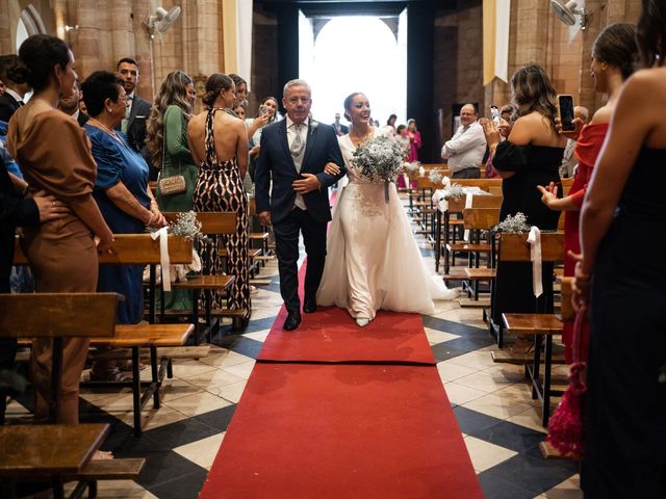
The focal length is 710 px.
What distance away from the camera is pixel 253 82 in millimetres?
24906

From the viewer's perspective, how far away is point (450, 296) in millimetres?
7387

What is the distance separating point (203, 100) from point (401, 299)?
2.55m

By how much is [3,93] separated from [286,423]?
343 centimetres

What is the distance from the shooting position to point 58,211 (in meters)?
3.20

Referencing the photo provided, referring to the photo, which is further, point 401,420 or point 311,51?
point 311,51

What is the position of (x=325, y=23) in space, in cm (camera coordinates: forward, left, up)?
(2989, 33, 951)

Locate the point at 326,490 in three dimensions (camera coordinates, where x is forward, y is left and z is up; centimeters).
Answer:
(325, 3, -110)

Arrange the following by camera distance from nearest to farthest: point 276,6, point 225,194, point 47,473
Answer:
point 47,473 < point 225,194 < point 276,6

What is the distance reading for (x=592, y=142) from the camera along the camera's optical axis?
3.46 m

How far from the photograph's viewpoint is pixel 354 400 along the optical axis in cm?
442

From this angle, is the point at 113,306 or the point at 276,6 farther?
the point at 276,6

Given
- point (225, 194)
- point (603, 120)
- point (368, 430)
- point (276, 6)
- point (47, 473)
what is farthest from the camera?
point (276, 6)

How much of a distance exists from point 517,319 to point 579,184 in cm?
91

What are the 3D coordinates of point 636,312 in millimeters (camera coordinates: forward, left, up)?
(2023, -863, -179)

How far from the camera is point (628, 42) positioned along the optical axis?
10.5 feet

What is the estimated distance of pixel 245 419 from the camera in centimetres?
415

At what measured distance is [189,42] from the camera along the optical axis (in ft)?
52.3

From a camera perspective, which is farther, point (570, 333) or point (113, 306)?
point (570, 333)

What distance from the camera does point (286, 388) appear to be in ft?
15.4

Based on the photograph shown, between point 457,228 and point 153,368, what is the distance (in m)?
8.83

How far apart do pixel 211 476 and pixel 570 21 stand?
1255 cm

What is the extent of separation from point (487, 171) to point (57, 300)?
25.9 feet
